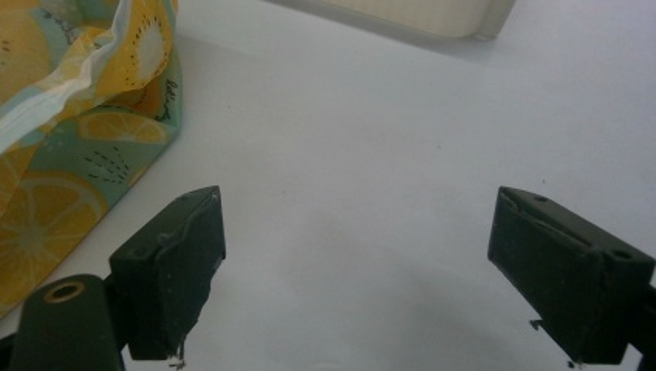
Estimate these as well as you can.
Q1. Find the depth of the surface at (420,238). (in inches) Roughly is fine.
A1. Approximately 5 in.

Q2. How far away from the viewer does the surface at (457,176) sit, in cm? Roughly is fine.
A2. Approximately 15 cm.

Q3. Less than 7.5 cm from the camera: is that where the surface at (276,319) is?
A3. Nope.

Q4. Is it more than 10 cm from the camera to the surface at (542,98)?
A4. Yep.

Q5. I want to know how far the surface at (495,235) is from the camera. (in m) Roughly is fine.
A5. Approximately 0.09 m.

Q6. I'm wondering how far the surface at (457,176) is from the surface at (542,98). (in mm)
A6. Approximately 72 mm.

